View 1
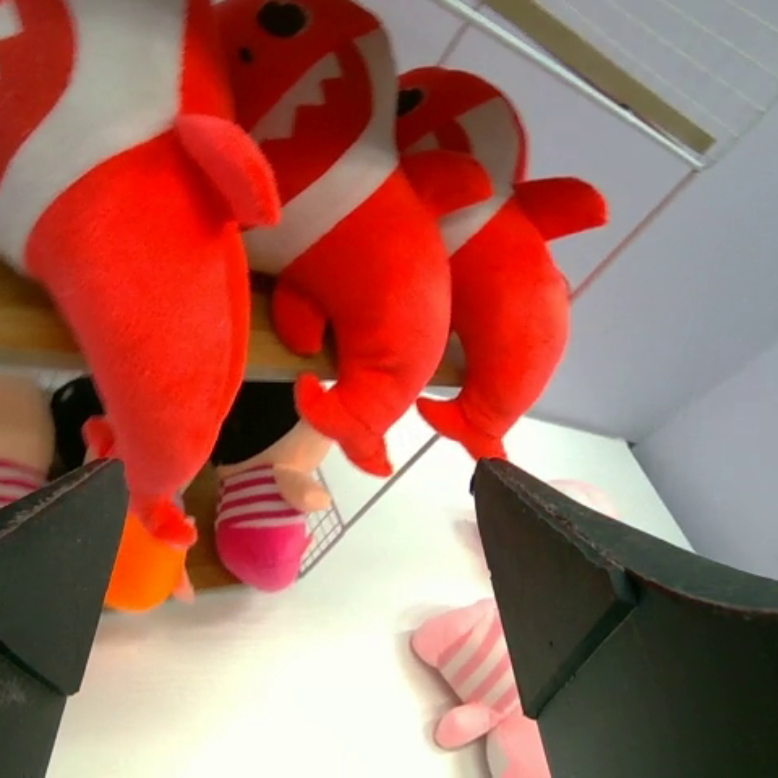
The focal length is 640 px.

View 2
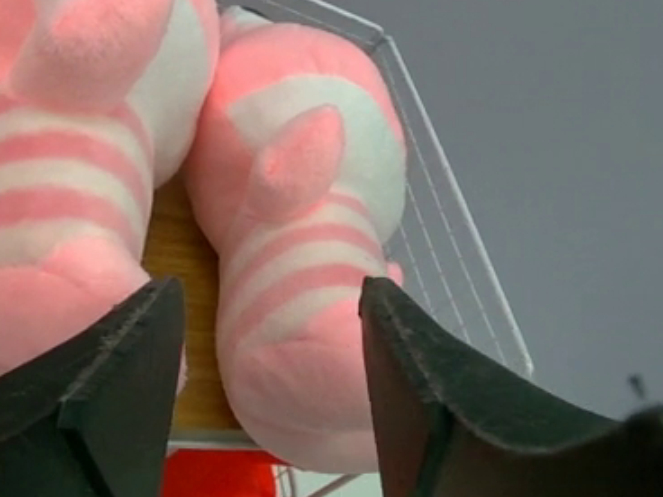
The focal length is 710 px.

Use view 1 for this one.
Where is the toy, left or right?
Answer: Right
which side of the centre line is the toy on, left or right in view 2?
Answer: Left
